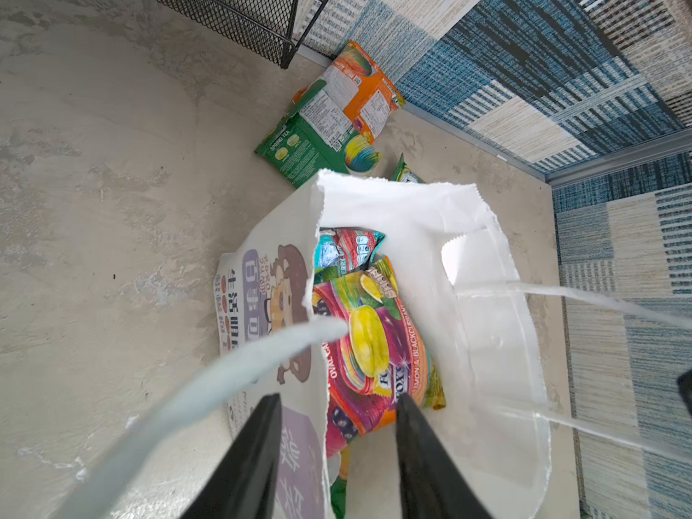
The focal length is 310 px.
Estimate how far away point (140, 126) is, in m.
0.351
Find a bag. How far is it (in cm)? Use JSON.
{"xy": [444, 245], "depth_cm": 27.2}
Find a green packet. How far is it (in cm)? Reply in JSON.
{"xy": [315, 141], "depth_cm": 42.9}
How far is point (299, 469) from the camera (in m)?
0.154
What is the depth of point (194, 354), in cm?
33.9
